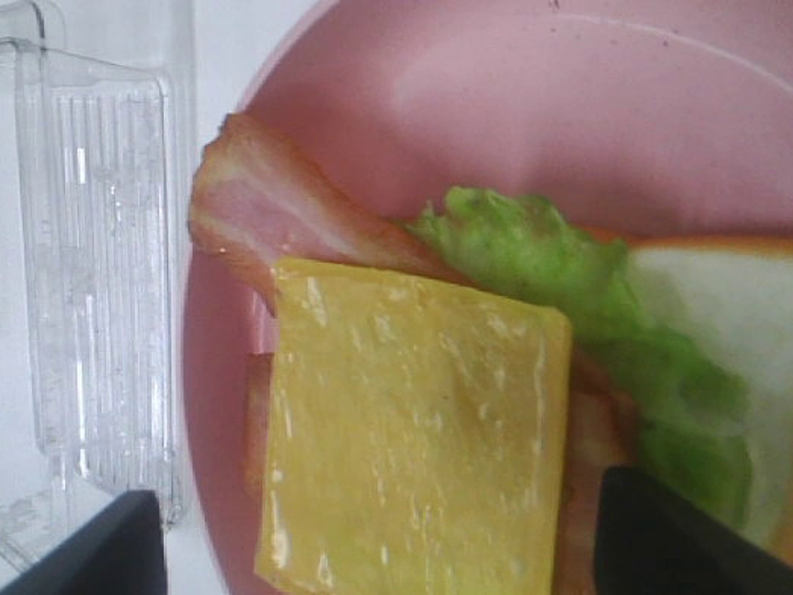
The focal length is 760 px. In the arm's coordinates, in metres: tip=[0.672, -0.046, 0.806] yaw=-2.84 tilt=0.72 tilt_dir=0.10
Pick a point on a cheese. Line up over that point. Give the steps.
Cheese: pixel (404, 472)
Spot straight below the gripper: (489, 462)
Gap right in the image ~ -0.020 m
Gap up in the image ~ -0.007 m
Image right, in the arm's axes = (cos(yaw), sin(yaw)) = (cos(-2.84), sin(-2.84)) = (-0.955, -0.297)
Image up, in the arm's axes = (-sin(yaw), cos(yaw)) = (0.297, -0.955)
Move = gap right * image right + gap up * image up = -0.020 * (-0.955, -0.297) + (-0.007) * (0.297, -0.955) = (0.017, 0.013) m
New position = tip + move = (0.672, -0.046) + (0.017, 0.013) = (0.689, -0.033) m
Length of the move = sqrt(0.017**2 + 0.013**2) = 0.021 m
Lined up before the move (within 0.02 m)? 0.021 >= 0.02, so no
